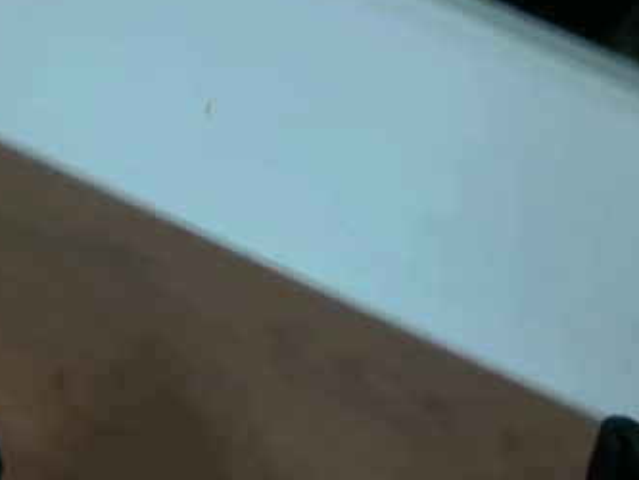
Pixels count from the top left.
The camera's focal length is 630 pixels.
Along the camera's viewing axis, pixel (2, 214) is 68.2 cm out.
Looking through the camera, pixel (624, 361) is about 74.5 cm away.
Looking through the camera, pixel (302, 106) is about 65.5 cm away.
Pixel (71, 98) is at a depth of 71.1 cm.
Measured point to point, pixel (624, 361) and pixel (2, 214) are 73.4 cm apart.
